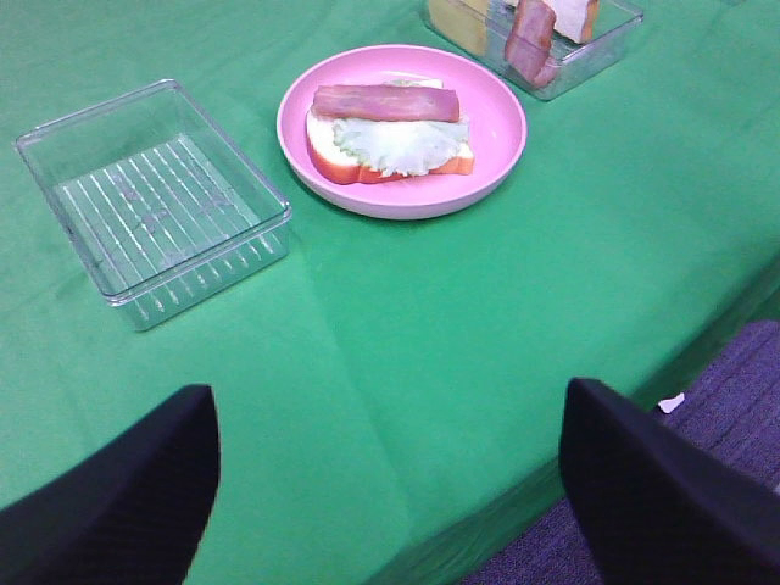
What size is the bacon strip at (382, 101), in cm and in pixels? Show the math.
Physical size ~ 12.6 cm
Opposite edges: (313, 101), (458, 103)
Size in pixels = sqrt((458 - 313)**2 + (103 - 101)**2) = 145 px
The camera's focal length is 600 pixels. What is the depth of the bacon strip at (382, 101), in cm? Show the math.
Depth = focal length * physical size / size in pixels = 600 * 12.6 / 145 = 52.1 cm
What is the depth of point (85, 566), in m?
0.07
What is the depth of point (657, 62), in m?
0.62
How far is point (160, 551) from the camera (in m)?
0.09
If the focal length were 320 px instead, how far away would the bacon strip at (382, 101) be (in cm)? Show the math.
Depth = focal length * physical size / size in pixels = 320 * 12.6 / 145 = 27.8 cm
